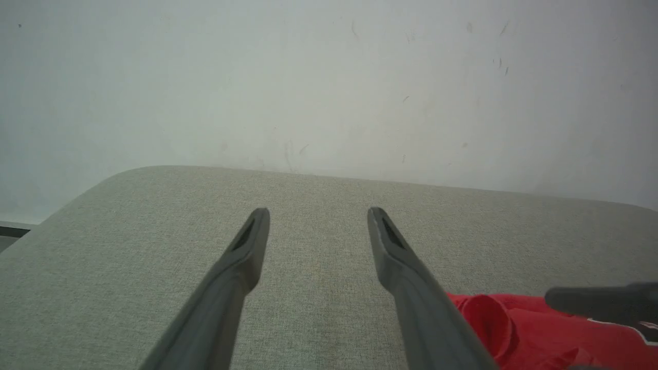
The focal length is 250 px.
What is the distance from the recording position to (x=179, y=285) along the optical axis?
224mm

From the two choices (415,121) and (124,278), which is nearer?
(124,278)

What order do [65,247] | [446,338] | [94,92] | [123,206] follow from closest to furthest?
[446,338]
[65,247]
[123,206]
[94,92]

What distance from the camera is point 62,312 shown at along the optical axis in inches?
7.76

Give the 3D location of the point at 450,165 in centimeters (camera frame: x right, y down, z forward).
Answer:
(27.8, -3.1, 58.3)

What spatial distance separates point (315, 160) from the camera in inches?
23.15

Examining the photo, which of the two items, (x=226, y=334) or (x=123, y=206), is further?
(x=123, y=206)

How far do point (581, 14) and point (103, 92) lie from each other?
0.940 m

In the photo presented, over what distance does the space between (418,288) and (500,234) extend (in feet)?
1.060

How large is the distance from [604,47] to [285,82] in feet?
2.006

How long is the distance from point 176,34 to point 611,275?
73.6cm

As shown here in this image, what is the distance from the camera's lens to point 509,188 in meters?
0.606

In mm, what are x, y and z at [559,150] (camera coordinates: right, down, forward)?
(519, -64, 556)

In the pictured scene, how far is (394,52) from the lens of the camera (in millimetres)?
470

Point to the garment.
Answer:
(513,329)

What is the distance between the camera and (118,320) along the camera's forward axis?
7.67 inches

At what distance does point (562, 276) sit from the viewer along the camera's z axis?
0.260 m

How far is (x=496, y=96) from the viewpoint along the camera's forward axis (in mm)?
503
